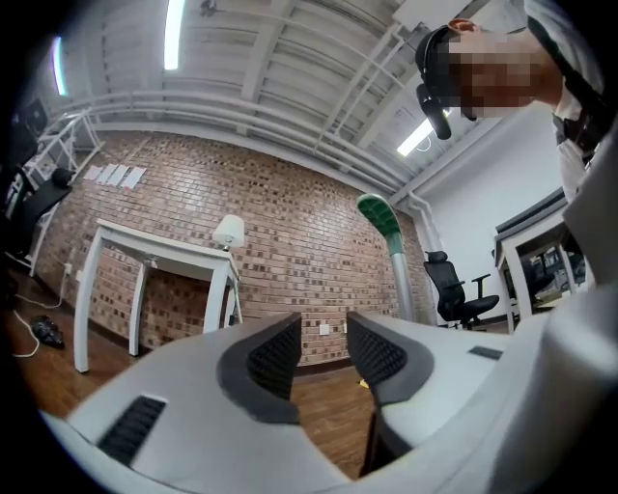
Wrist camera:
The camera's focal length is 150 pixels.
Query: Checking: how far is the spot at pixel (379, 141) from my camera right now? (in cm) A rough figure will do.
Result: about 192 centimeters
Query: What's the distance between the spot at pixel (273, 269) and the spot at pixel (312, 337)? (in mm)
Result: about 646 millimeters
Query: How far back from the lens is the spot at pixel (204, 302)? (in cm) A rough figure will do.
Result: about 83 centimeters
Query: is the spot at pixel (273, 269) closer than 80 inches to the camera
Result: yes
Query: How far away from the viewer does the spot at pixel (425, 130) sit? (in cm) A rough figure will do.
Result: about 121 centimeters
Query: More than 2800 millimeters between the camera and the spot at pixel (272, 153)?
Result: no
